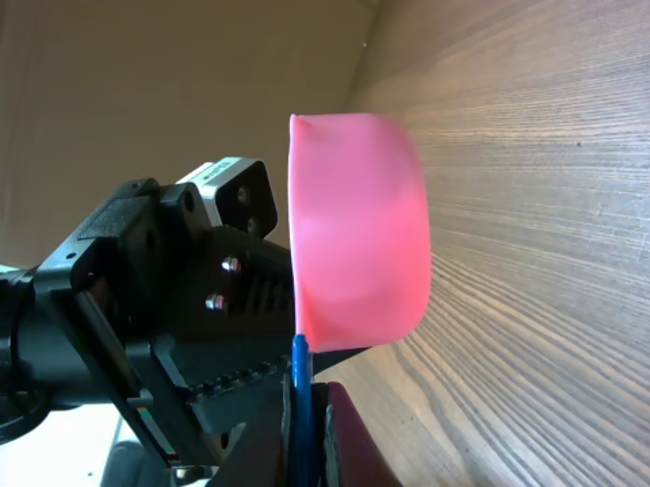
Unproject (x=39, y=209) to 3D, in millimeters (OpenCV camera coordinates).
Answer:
(-495, -60, 736)

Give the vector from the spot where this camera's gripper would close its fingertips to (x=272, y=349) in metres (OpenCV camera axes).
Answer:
(-0.012, -0.001, 0.043)

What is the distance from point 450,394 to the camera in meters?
0.39

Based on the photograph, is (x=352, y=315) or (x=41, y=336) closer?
(x=352, y=315)

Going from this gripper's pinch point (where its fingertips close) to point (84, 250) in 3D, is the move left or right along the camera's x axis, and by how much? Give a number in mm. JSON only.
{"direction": "left", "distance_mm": 68}

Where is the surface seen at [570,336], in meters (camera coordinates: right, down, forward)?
(0.163, 0.062, 0.297)

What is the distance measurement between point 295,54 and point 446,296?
22.58 inches

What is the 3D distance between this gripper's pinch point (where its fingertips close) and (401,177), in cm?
5.7

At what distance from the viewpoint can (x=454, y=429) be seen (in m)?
0.37

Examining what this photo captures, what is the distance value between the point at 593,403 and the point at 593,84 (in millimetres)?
227

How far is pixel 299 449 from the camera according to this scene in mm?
74

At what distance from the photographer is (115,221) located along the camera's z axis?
14.3 centimetres

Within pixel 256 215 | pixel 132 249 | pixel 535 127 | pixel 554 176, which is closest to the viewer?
pixel 132 249

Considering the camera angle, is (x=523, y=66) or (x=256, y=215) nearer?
(x=256, y=215)

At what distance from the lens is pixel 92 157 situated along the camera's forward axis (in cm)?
74.1

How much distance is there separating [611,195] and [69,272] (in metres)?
0.32

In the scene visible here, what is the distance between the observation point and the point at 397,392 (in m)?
0.46

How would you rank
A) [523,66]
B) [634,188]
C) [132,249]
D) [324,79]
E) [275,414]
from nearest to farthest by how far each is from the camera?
[275,414], [132,249], [634,188], [523,66], [324,79]

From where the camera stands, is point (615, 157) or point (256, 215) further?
point (615, 157)

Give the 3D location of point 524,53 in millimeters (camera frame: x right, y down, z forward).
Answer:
(185, -177, 413)

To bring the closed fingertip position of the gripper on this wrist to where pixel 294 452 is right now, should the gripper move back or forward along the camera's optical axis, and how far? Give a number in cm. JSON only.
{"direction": "back", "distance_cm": 2.1}

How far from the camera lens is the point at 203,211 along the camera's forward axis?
0.18 meters

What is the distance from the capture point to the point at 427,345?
0.44 metres

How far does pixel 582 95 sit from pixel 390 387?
0.33 m

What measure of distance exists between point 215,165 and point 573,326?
252 millimetres

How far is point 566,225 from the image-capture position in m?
0.32

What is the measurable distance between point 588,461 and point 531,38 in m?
0.35
